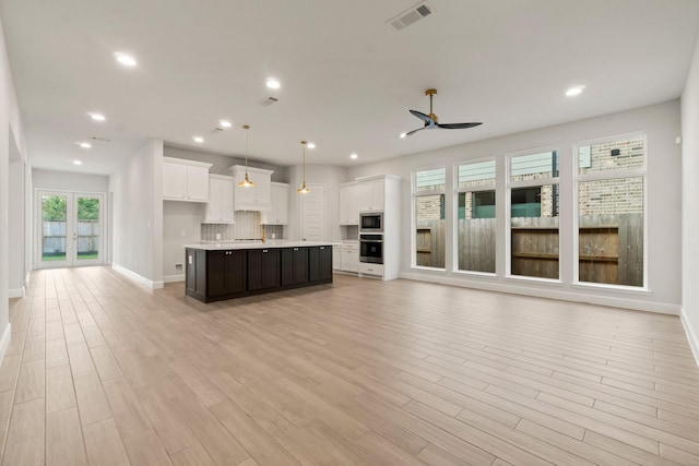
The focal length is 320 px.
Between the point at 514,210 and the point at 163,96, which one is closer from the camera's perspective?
the point at 163,96

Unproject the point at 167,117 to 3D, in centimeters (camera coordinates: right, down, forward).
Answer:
(-301, -192, 527)

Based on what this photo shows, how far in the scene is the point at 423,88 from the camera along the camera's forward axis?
4219 mm

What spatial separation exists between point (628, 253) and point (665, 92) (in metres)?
2.49

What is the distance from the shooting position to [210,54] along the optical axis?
3.39 m

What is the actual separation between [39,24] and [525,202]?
725 cm

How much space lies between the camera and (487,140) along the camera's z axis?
259 inches

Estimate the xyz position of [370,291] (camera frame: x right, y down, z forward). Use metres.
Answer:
(0.42, 1.17, 6.31)

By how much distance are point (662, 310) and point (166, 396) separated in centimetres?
646

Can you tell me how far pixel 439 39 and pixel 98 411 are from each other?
4145mm

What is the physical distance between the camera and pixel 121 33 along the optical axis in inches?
119

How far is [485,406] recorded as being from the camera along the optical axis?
2.20 m

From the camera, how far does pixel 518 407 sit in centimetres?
219

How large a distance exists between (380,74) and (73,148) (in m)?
7.53

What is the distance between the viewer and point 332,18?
9.26 feet

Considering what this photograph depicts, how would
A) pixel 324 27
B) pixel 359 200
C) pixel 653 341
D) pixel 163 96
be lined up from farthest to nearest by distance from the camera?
pixel 359 200 > pixel 163 96 > pixel 653 341 > pixel 324 27

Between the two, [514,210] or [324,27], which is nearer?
[324,27]

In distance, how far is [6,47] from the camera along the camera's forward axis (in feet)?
10.5

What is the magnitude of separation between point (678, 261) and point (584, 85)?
293 cm

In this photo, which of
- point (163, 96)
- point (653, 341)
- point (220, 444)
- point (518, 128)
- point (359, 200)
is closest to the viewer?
point (220, 444)

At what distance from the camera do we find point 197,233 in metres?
7.71

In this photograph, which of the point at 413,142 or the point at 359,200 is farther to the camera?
the point at 359,200

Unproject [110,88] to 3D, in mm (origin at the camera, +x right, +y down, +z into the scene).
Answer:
(-3143, -1899, 4188)
